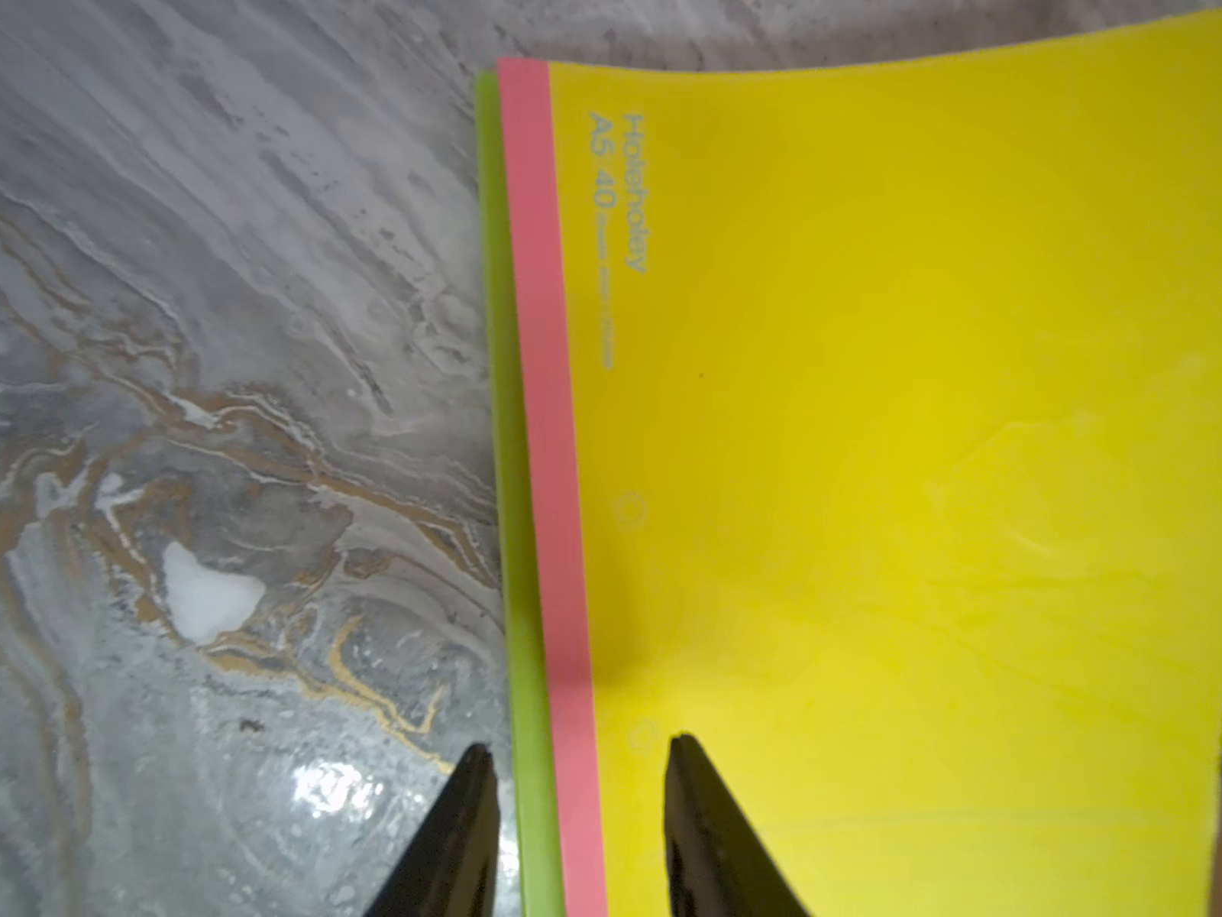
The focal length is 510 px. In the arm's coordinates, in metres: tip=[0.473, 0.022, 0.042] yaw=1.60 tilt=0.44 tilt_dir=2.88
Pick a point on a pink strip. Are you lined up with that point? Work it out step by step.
Pink strip: at (521, 74)
Where the gripper would land: (572, 715)
Gap right in the image ≈ -0.009 m
Gap up in the image ≈ 0.120 m
Image right, in the arm's axes = (cos(yaw), sin(yaw)) = (cos(1.60), sin(1.60)) = (-0.029, 1.000)
Image up, in the arm's axes = (-sin(yaw), cos(yaw)) = (-1.000, -0.029)
Move = gap right * image right + gap up * image up = -0.009 * (-0.029, 1.000) + 0.120 * (-1.000, -0.029) = (-0.120, -0.012) m
Target = tip + move = (0.473, 0.022) + (-0.120, -0.012) = (0.353, 0.010) m
Distance to move = sqrt((-0.120)^2 + (-0.012)^2) = 0.121 m
Lined up (within 0.02 m)? 0.121 >= 0.02, so no
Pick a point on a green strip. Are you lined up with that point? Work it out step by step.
Green strip: at (536, 810)
Where the gripper would land: (572, 715)
Gap right in the image ≈ -0.008 m
Gap up in the image ≈ -0.023 m
Image right, in the arm's axes = (cos(yaw), sin(yaw)) = (cos(1.60), sin(1.60)) = (-0.029, 1.000)
Image up, in the arm's axes = (-sin(yaw), cos(yaw)) = (-1.000, -0.029)
Move = gap right * image right + gap up * image up = -0.008 * (-0.029, 1.000) + (-0.023) * (-1.000, -0.029) = (0.023, -0.007) m
Target = tip + move = (0.473, 0.022) + (0.023, -0.007) = (0.496, 0.015) m
Distance to move = sqrt(0.023^2 + (-0.007)^2) = 0.024 m
Lined up (within 0.02 m)? 0.024 >= 0.02, so no
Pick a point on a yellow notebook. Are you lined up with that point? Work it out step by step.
Yellow notebook: at (897, 300)
Where the gripper would land: (572, 715)
Gap right in the image ≈ 0.069 m
Gap up in the image ≈ 0.082 m
Image right, in the arm's axes = (cos(yaw), sin(yaw)) = (cos(1.60), sin(1.60)) = (-0.029, 1.000)
Image up, in the arm's axes = (-sin(yaw), cos(yaw)) = (-1.000, -0.029)
Move = gap right * image right + gap up * image up = 0.069 * (-0.029, 1.000) + 0.082 * (-1.000, -0.029) = (-0.084, 0.067) m
Target = tip + move = (0.473, 0.022) + (-0.084, 0.067) = (0.389, 0.089) m
Distance to move = sqrt((-0.084)^2 + 0.067^2) = 0.107 m
Lined up (within 0.02 m)? 0.107 >= 0.02, so no
